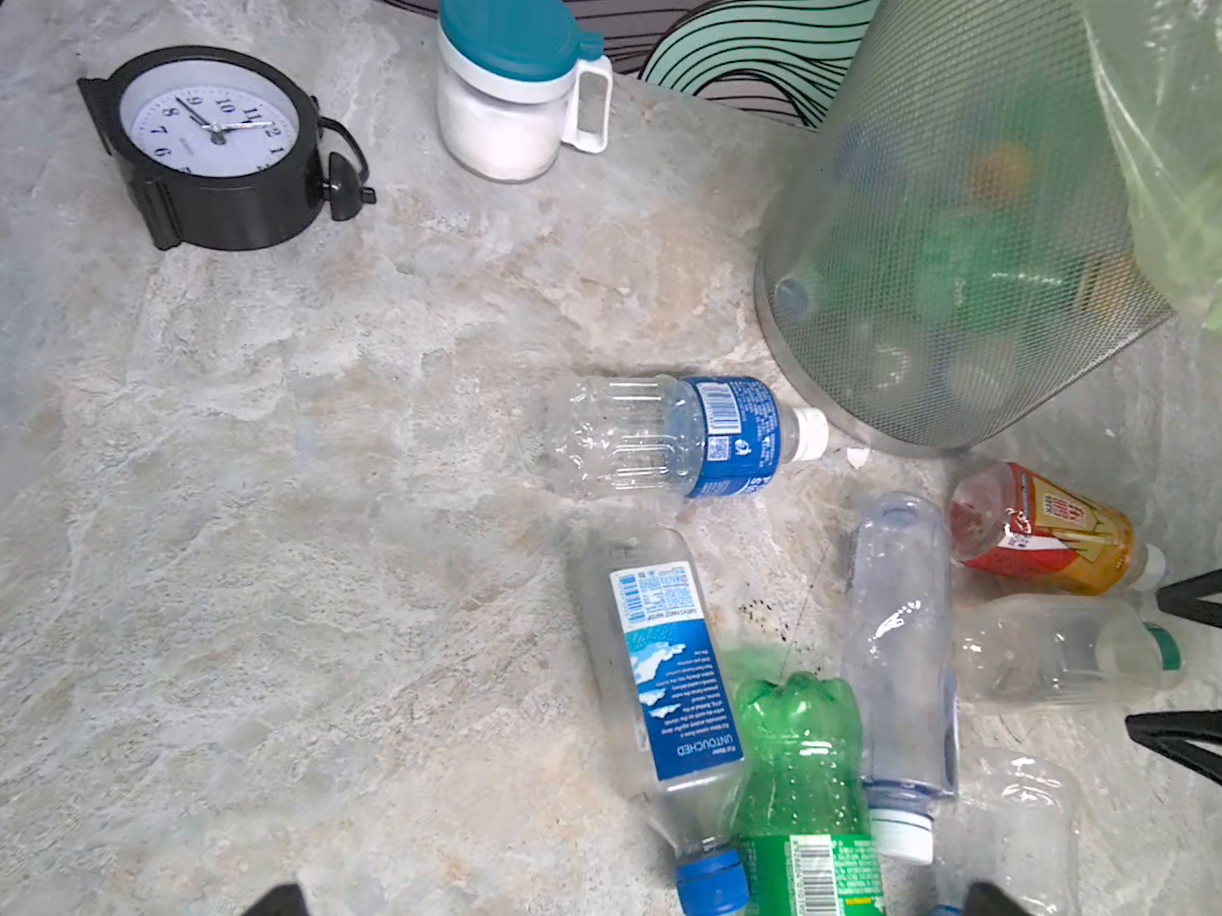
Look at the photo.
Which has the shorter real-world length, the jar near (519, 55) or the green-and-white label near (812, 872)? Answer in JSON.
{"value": "green-and-white label"}
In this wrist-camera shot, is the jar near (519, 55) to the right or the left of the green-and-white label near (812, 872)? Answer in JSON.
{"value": "left"}
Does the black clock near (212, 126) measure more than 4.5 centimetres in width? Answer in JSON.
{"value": true}
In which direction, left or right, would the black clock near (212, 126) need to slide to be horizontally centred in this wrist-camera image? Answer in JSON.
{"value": "right"}
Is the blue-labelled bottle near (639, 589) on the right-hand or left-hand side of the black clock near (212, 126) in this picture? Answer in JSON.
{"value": "right"}
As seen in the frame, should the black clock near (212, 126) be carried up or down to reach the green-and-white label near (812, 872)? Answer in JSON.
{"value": "down"}
